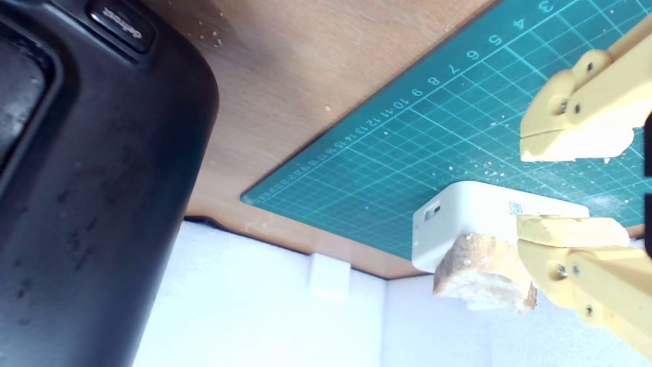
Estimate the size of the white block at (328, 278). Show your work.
Real size ≈ 6.8 cm
Endpoints: (327, 297), (330, 257)
Size in pixels = √((330 − 327)² + (297 − 257)²) = 40 px
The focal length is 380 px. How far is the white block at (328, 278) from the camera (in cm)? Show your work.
Depth = focal length × real size / size in pixels = 380 × 6.8 / 40 = 64.6 cm
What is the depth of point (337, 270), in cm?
66.6
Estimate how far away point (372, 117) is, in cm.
29.5
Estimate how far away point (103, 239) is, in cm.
15.7
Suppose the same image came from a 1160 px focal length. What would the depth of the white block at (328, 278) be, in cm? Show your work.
Depth = focal length × real size / size in pixels = 1160 × 6.8 / 40 = 197.2 cm
